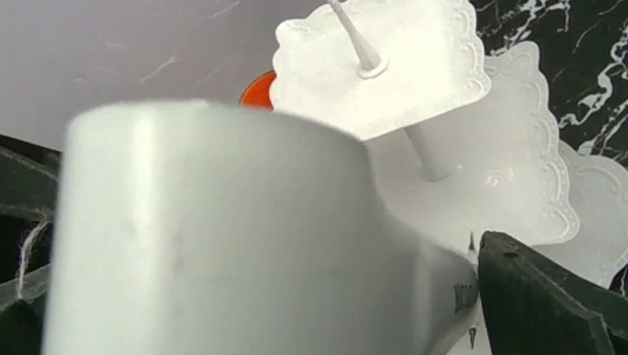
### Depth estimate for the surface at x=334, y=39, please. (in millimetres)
430

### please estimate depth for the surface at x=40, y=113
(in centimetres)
73.4

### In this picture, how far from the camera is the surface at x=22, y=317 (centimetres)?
9.4

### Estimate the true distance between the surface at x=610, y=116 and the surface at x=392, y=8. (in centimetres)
29.8

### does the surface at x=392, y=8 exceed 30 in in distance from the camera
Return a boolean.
false

